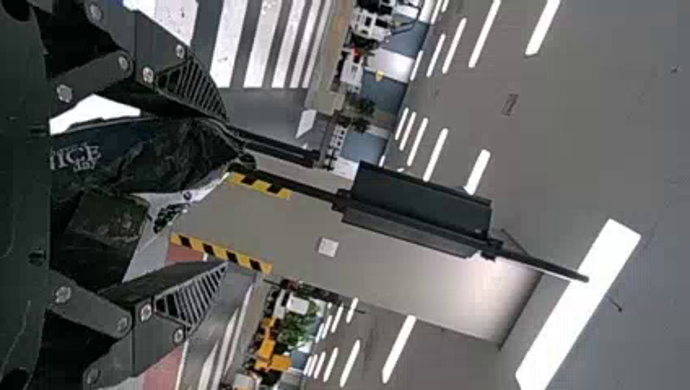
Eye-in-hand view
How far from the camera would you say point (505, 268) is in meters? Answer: It's 2.48 m away.
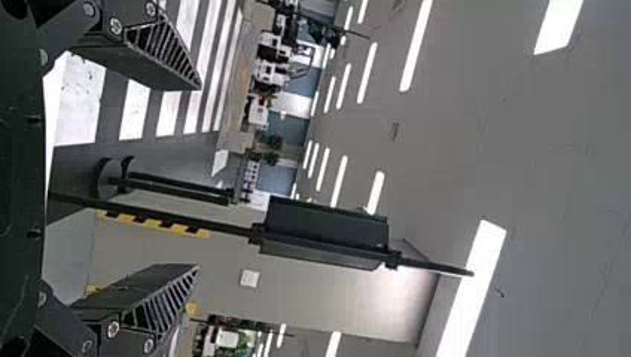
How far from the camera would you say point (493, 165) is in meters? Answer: It's 2.29 m away.
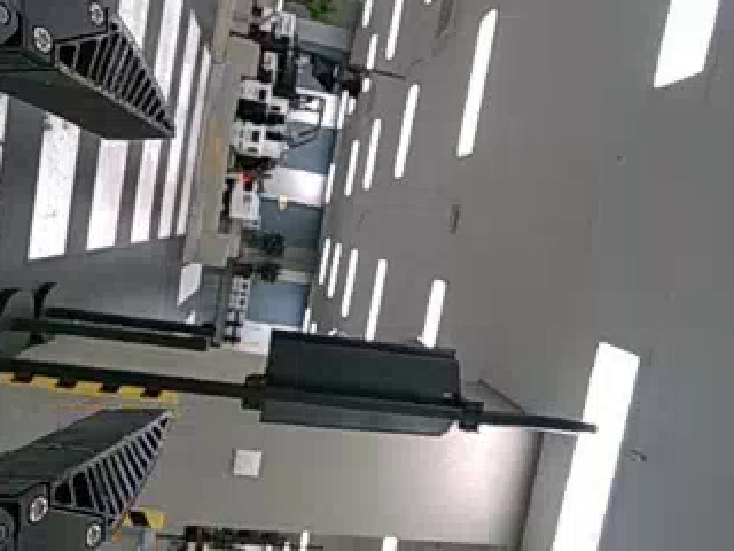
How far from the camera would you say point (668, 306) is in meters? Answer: It's 1.97 m away.
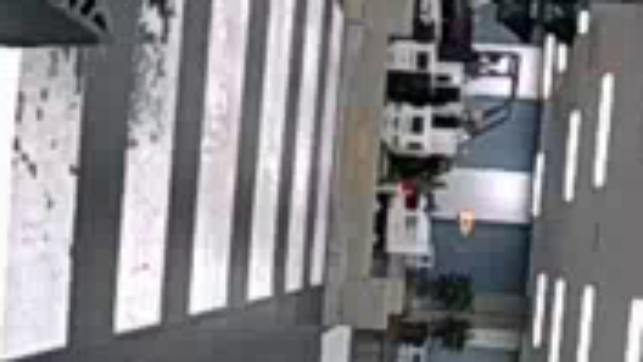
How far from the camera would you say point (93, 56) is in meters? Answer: It's 2.38 m away.
